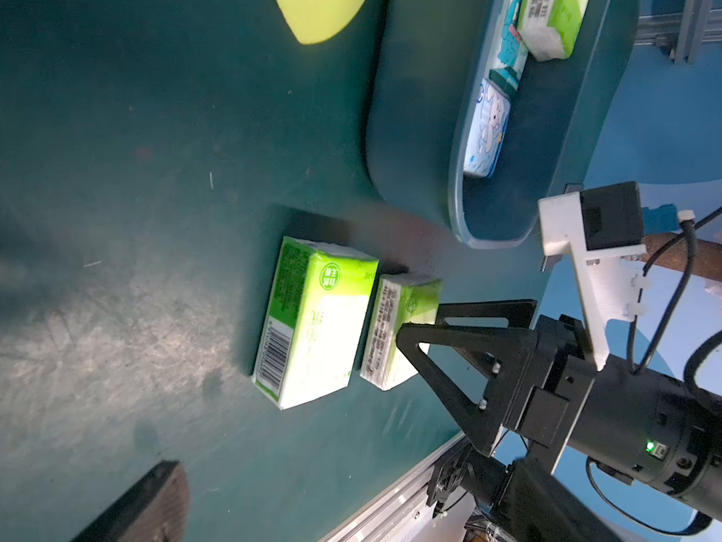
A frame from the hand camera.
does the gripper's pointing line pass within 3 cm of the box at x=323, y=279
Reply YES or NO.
YES.
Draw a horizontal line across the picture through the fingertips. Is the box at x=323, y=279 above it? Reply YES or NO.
YES.
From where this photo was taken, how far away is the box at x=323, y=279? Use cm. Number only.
16.5
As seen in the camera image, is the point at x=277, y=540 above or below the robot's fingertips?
Below.
